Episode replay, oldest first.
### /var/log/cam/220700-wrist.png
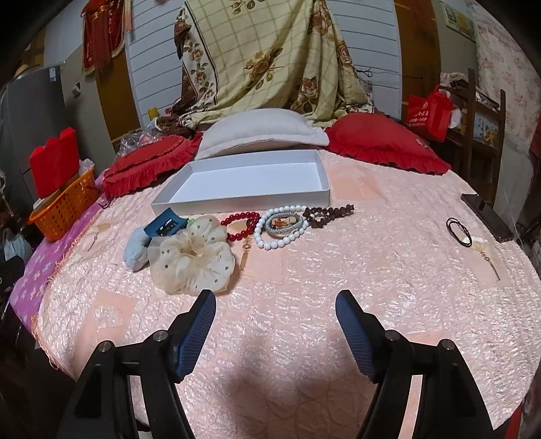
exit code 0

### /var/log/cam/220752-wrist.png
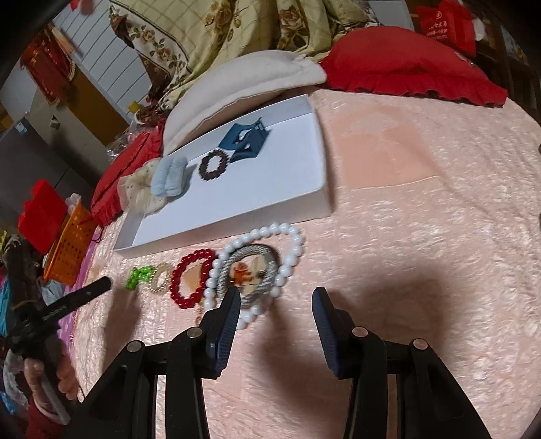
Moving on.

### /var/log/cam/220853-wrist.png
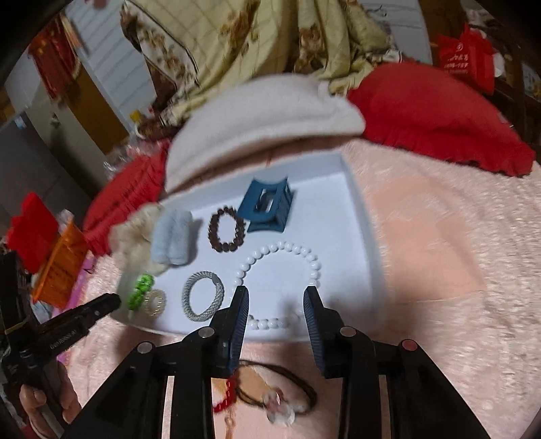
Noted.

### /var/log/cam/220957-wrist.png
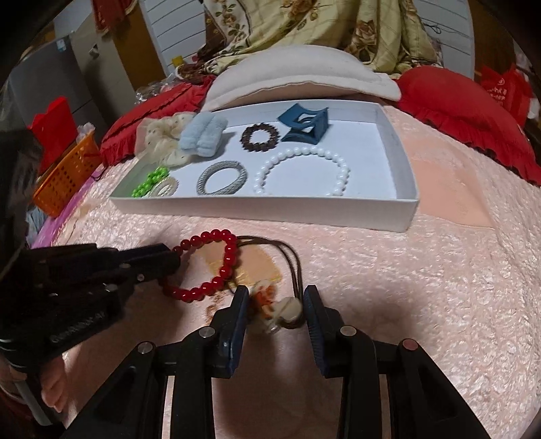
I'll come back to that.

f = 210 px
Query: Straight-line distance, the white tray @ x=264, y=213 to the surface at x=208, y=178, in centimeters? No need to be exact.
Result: Roughly 10 centimeters.
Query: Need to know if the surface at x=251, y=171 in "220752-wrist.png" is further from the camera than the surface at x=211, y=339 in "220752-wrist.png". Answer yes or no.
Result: yes
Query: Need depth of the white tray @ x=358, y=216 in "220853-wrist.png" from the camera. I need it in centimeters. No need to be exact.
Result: 20 centimeters or so.
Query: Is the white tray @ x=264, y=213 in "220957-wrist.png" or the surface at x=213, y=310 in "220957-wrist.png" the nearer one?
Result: The surface at x=213, y=310 in "220957-wrist.png" is the nearer one.
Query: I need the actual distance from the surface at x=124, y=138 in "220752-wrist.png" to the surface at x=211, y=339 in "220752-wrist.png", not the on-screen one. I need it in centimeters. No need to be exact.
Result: Around 118 centimeters.
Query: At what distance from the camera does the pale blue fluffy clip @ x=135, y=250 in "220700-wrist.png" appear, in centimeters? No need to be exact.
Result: It's 25 centimeters away.
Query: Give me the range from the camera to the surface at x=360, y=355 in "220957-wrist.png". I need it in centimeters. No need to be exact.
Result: The depth is 6 centimeters.
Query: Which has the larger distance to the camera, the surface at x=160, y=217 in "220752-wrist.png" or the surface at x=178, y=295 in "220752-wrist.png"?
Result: Farther: the surface at x=160, y=217 in "220752-wrist.png"
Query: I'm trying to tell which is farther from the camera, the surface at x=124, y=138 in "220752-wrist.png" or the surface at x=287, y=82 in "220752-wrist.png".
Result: I think the surface at x=124, y=138 in "220752-wrist.png".
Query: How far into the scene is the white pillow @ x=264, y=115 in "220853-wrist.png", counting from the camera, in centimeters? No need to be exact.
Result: The depth is 28 centimeters.
